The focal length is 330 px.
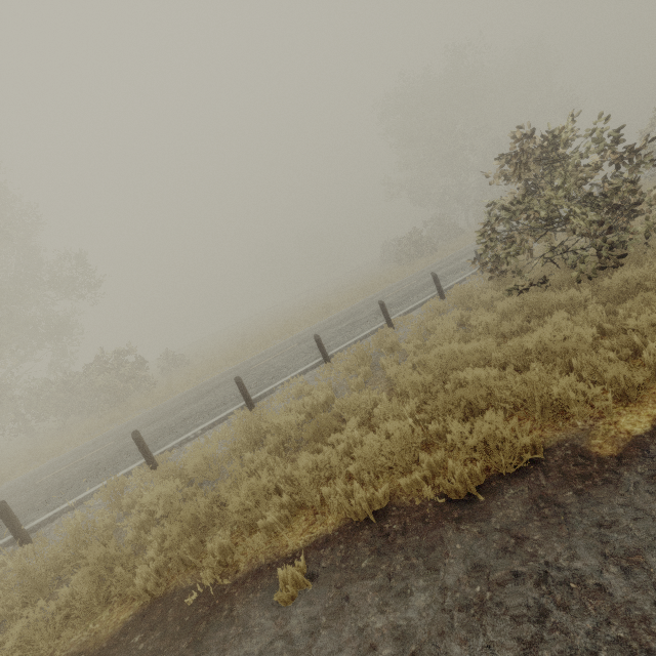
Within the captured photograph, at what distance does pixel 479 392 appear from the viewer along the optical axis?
4.43m

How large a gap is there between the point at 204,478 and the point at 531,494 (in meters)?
5.18

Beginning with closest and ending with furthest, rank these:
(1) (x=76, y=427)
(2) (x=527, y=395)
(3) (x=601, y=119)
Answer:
(2) (x=527, y=395) → (3) (x=601, y=119) → (1) (x=76, y=427)

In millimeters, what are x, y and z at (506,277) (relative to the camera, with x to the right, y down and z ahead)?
(4916, -1395, 9016)

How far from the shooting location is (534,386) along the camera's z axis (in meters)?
3.99

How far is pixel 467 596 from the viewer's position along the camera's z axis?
2.75 m

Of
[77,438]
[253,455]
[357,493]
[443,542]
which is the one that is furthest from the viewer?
[77,438]

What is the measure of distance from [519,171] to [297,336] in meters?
11.5

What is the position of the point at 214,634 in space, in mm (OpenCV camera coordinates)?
(-1159, 3142, 3357)

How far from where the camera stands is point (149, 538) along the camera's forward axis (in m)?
4.66

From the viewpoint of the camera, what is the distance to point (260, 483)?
4508mm

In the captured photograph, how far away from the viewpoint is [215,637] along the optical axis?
3.33 m

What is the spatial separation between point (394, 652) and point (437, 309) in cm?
885

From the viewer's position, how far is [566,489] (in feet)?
10.6

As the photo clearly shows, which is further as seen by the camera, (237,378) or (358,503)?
(237,378)

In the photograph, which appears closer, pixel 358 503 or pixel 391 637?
pixel 391 637

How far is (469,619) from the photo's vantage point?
260cm

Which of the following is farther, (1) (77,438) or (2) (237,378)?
(1) (77,438)

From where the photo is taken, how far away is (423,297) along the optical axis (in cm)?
1284

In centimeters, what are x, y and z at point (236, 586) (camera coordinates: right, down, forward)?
(-106, 299, 379)

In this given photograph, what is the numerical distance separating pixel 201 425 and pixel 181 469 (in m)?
2.96

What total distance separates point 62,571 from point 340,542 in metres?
4.17

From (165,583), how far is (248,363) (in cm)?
1079
